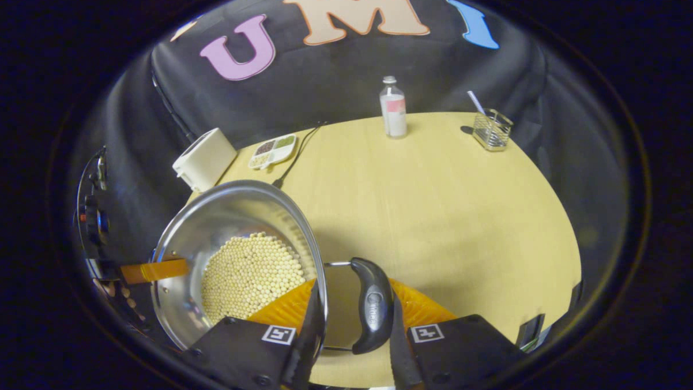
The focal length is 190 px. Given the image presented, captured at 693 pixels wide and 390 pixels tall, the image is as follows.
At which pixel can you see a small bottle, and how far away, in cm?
(392, 107), 40.5 cm

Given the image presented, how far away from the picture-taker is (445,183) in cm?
34.4

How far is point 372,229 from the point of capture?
32.1cm

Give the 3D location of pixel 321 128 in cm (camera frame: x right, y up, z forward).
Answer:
(-9.0, 27.5, 64.1)

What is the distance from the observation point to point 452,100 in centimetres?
50.9

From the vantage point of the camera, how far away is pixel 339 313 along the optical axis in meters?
0.227

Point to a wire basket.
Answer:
[492,128]

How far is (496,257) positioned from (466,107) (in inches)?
23.91

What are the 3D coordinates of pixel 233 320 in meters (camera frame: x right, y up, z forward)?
(-0.056, -0.068, 0.058)

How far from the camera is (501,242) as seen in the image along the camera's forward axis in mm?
227

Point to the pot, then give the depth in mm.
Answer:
(233, 210), 216 mm

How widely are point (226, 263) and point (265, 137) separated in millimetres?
652

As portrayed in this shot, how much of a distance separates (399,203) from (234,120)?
0.723 meters

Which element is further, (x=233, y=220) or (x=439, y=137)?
(x=439, y=137)

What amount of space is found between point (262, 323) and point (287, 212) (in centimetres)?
11.4

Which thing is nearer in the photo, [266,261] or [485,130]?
[266,261]

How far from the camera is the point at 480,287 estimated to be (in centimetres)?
19.4

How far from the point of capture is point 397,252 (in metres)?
0.279

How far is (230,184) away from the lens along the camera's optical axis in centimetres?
20.1

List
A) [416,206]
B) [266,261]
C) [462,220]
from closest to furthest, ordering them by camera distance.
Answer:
[266,261], [462,220], [416,206]
